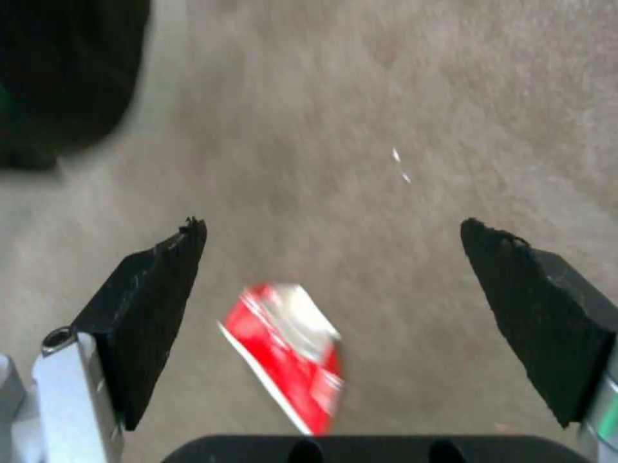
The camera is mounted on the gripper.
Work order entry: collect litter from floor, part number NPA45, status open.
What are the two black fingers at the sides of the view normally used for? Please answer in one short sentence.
They are used to grasp and hold objects.
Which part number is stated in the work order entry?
NPA45
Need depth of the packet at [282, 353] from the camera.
15.7 inches
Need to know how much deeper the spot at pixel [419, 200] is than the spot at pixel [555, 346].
14.2 inches
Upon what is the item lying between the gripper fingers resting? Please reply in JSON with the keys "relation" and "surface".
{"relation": "on", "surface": "a brownish-grey, mottled surface"}
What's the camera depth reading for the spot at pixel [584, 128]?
16.8 inches
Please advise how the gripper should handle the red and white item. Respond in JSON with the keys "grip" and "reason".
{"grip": "Close the fingers gently around it and lift slowly.", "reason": "It looks light and thin, so it may crumple or slip."}
